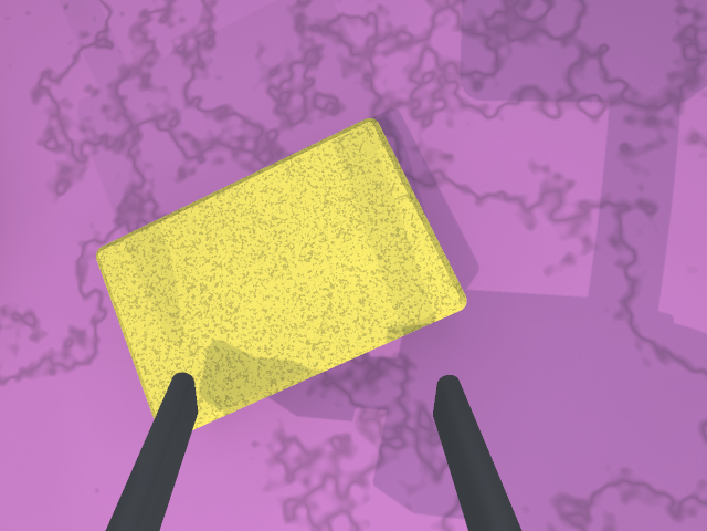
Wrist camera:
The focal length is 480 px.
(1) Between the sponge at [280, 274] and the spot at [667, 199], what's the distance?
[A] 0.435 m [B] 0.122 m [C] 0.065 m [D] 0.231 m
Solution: [B] 0.122 m
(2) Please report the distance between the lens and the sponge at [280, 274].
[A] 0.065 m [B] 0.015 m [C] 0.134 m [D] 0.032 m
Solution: [C] 0.134 m
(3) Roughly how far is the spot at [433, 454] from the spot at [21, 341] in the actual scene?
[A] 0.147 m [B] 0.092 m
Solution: [A] 0.147 m
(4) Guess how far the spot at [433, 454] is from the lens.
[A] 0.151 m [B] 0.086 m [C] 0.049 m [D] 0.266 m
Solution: [A] 0.151 m
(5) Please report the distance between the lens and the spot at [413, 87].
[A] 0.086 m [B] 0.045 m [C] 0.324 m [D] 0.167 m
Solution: [D] 0.167 m
